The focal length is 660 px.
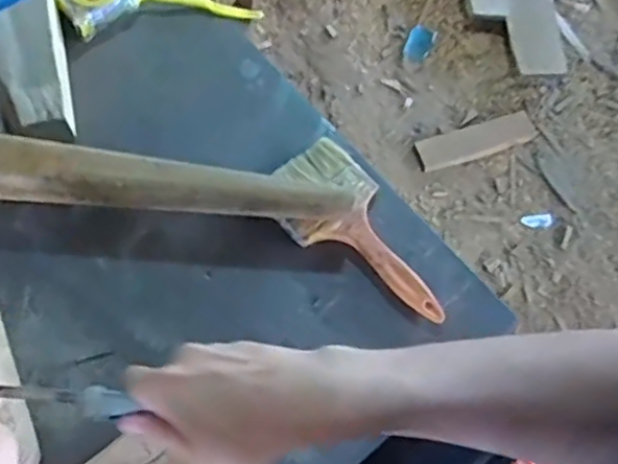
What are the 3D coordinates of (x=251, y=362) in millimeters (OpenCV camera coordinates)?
(-34, 77, 391)

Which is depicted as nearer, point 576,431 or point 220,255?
point 576,431

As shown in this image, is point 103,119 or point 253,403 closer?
point 253,403

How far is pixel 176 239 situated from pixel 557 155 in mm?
1239

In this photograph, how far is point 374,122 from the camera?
1.56 meters

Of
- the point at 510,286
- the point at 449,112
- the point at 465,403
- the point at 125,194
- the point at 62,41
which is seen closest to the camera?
the point at 465,403

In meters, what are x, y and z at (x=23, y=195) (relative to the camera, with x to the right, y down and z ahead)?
(-0.239, -0.030, 0.546)

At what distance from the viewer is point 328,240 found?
0.57 m

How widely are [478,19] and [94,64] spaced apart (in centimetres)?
130.7

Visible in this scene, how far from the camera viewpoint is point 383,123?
1565 millimetres

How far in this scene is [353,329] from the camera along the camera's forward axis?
540 mm

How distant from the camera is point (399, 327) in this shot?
21.55 inches

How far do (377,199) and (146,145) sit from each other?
0.23 m

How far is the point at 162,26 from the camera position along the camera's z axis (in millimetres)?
658

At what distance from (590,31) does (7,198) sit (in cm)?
162.4

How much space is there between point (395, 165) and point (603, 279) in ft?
1.67

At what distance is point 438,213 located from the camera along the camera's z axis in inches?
58.38

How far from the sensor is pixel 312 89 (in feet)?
5.28

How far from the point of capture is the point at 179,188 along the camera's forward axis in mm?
537

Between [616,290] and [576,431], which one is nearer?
[576,431]

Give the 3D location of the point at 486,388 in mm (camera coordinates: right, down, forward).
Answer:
(101, 88, 379)

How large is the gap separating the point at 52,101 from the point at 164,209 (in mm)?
134

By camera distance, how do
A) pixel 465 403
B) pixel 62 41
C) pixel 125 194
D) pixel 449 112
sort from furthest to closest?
pixel 449 112 → pixel 62 41 → pixel 125 194 → pixel 465 403
